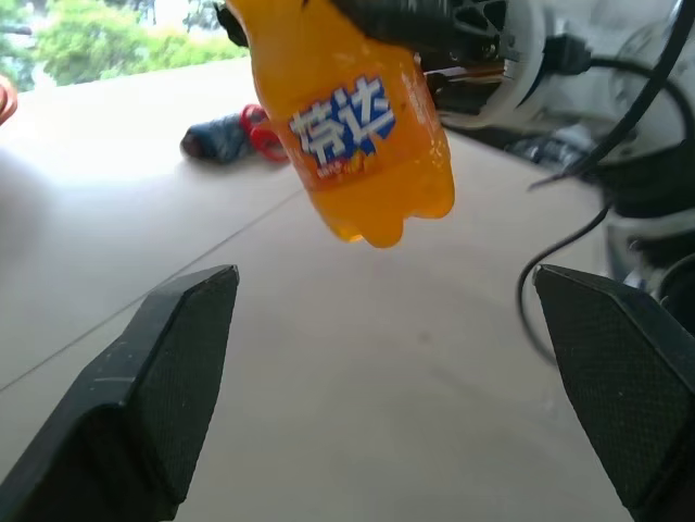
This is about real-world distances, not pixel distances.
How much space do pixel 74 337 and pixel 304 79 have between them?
0.265m

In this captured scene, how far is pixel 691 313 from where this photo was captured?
0.238 metres

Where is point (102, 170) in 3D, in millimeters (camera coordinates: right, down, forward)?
(-289, -110, 498)

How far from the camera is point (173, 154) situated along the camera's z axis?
1.847ft

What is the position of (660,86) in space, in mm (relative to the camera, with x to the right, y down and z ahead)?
(138, -78, 186)

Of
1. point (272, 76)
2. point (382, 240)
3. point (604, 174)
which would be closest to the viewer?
point (272, 76)

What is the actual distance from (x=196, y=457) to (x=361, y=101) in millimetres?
114

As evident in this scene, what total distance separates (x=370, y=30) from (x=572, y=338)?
0.103 metres

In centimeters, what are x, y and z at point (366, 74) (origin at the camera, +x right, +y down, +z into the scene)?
(0.6, -6.1, 13.6)

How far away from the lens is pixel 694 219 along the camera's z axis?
0.224 m

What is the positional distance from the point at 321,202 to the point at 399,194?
30 mm

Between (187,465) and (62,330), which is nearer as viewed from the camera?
(187,465)

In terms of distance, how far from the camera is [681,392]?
58 millimetres

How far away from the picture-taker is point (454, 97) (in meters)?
0.181

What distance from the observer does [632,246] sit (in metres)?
0.258

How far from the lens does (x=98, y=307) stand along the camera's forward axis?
1.067 feet

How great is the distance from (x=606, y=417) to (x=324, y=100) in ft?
0.380

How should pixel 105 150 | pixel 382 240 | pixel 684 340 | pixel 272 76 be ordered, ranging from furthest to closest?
pixel 105 150, pixel 382 240, pixel 272 76, pixel 684 340

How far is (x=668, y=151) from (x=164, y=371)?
0.830ft

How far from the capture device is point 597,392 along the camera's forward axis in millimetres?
77

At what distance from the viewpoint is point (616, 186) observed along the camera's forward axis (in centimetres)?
23.8

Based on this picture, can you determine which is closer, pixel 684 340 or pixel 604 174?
pixel 684 340

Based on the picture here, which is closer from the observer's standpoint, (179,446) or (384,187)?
(179,446)
